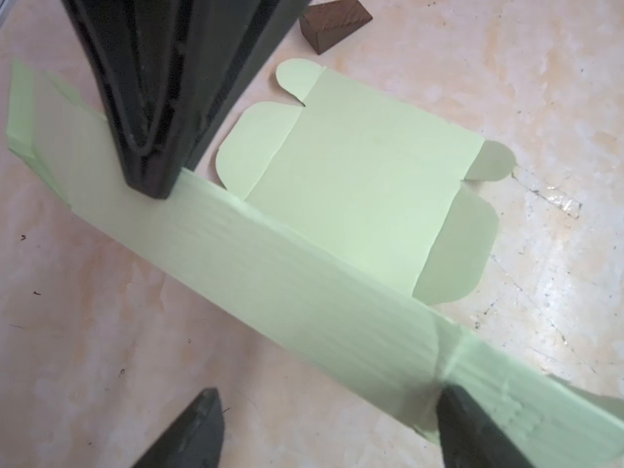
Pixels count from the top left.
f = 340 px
1. Moving forward 40 centimetres along where it's aimed, does the hand stay short of the small dark brown wedge at [336, 24]?
No.
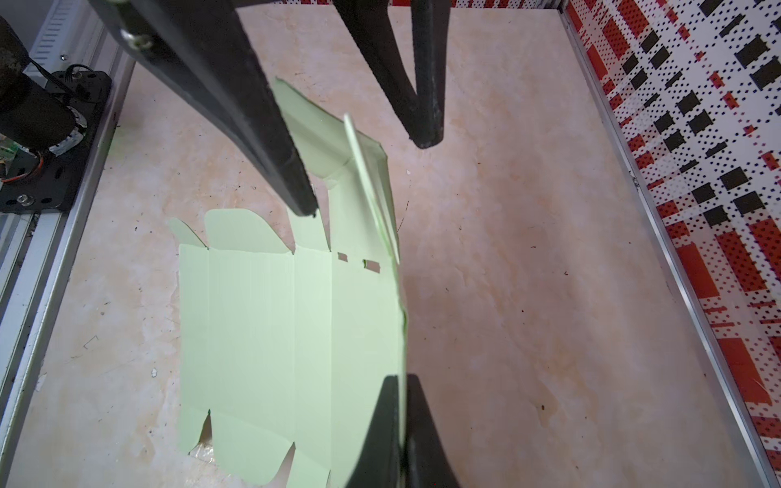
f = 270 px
2. Moving forward 20 centimetres along where it's aimed, does the hand stay short of the paper box at [275, 316]?
No.
